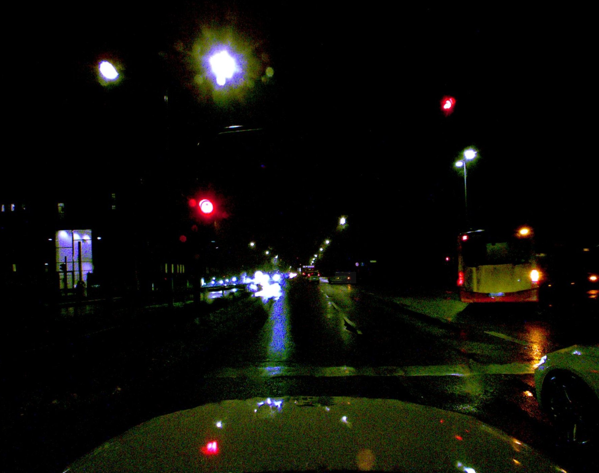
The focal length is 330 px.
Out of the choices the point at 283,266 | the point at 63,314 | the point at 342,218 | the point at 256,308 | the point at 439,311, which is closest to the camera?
the point at 63,314

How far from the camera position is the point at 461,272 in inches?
476

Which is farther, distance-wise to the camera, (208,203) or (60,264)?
(60,264)

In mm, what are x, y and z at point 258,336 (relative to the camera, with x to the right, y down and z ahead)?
(-1002, 2450, 7881)

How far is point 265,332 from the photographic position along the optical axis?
27.8ft

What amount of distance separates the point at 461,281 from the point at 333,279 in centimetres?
3422

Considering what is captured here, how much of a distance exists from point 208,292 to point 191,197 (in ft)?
30.2

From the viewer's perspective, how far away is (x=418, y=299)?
55.4 ft

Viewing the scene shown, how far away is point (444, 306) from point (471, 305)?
1221mm

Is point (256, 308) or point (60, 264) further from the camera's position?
point (60, 264)

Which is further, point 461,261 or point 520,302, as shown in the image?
point 461,261

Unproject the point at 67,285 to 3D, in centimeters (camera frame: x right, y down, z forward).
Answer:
(-1975, 412, 2773)

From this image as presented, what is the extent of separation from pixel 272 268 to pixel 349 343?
35629 mm

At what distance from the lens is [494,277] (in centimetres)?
1151

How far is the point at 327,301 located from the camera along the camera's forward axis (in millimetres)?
17105

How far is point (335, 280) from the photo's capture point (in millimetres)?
45382

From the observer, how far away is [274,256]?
139ft

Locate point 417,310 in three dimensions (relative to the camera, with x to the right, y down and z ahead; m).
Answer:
(4.68, 2.88, 12.60)

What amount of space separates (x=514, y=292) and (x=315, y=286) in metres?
36.0

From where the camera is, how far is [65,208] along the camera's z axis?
43.6m

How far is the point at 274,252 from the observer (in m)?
42.4

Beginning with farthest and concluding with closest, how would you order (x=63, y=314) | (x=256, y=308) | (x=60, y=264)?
(x=60, y=264) → (x=256, y=308) → (x=63, y=314)

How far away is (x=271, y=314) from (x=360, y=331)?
16.2ft
